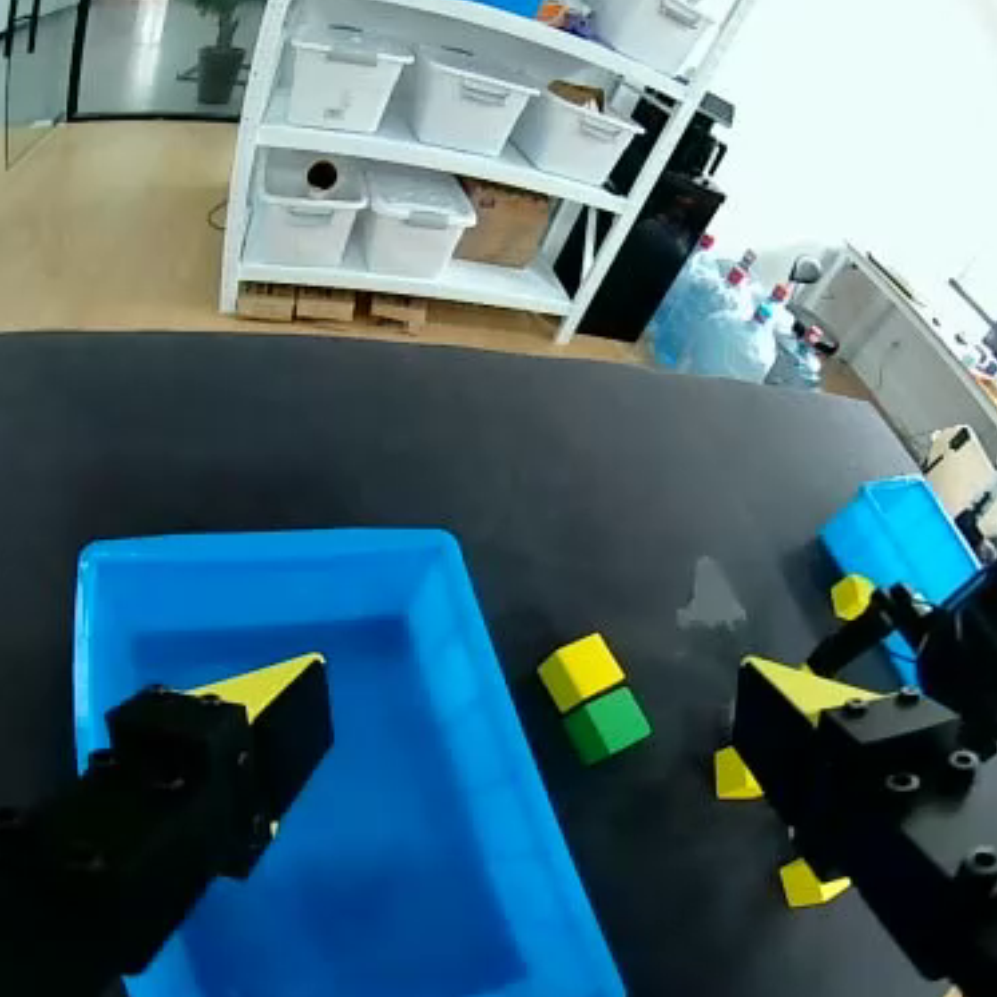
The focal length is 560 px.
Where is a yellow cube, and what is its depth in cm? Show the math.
Pixel: (578, 669)
Endpoints: (548, 688), (612, 653)
Size in the image = √((612 − 548)² + (688 − 653)²) = 73 px
True size ≈ 3.9 cm
Distance from the camera = focal length × true size ÷ size in the image = 560 × 3.9 ÷ 73 = 29.9 cm
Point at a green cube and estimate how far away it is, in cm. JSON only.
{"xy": [608, 723], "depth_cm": 26.6}
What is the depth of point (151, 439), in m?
0.29
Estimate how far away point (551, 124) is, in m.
1.31
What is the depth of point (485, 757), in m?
0.22
